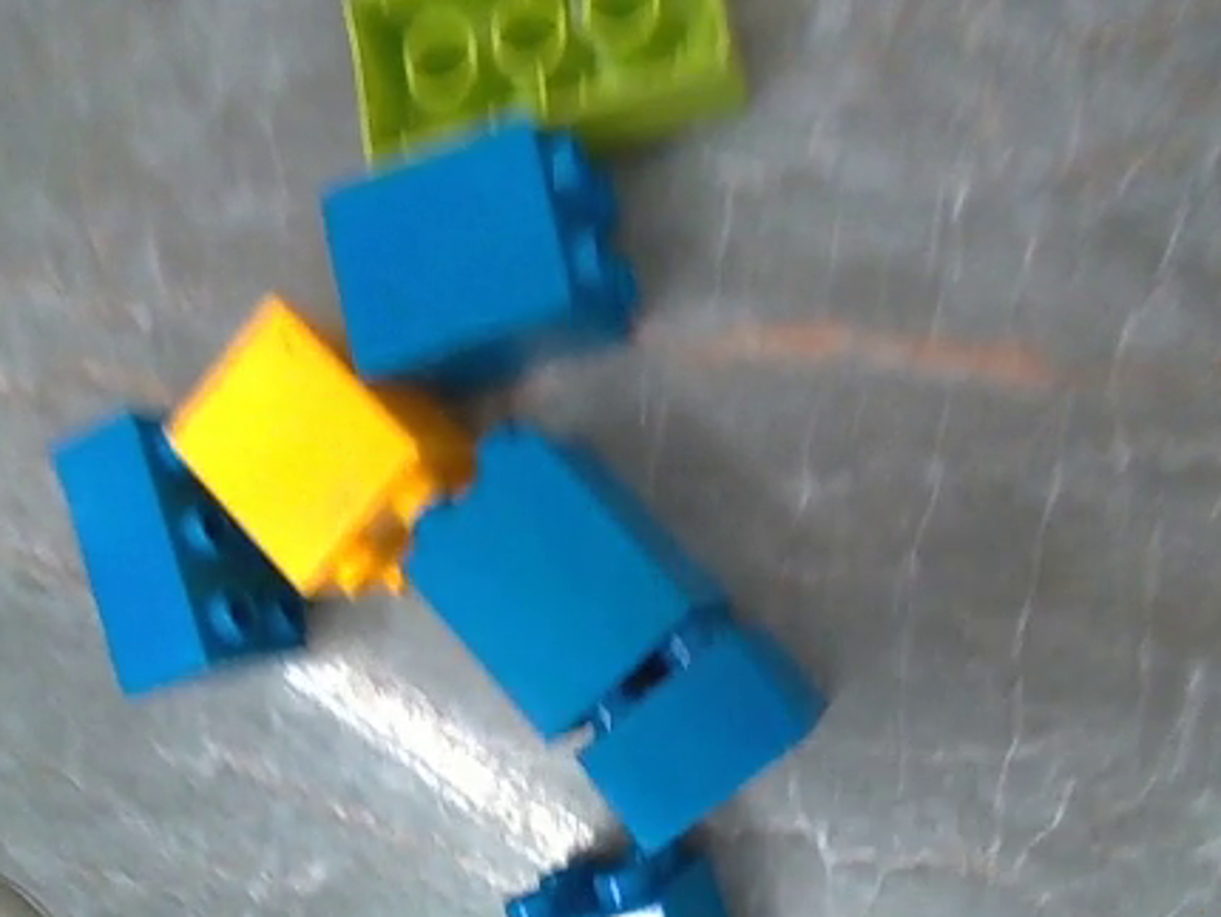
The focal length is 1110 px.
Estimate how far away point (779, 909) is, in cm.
19.1
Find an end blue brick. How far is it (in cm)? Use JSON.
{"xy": [481, 268], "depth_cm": 17.4}
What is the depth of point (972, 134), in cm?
18.2
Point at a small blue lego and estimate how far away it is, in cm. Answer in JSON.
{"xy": [188, 600], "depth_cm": 19.0}
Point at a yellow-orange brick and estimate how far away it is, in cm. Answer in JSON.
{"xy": [322, 461], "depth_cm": 18.2}
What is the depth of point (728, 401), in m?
0.19
